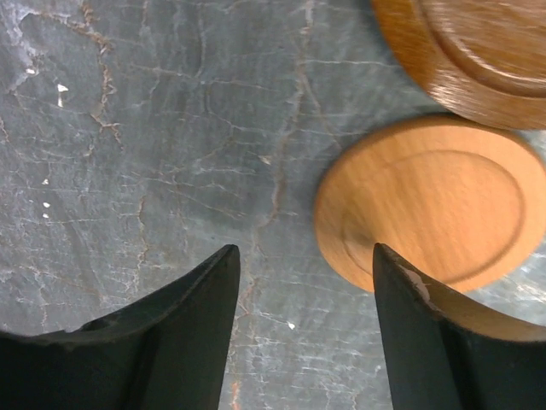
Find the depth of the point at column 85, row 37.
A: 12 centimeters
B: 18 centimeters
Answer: A
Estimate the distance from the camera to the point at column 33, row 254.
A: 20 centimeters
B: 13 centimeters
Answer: A
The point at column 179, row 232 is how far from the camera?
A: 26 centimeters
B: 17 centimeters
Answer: B
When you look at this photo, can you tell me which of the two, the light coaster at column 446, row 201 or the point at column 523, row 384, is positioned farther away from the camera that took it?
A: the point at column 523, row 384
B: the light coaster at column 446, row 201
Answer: B
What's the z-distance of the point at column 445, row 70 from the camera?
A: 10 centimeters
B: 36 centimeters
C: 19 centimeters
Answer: A
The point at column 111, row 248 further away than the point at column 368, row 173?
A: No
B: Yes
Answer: B
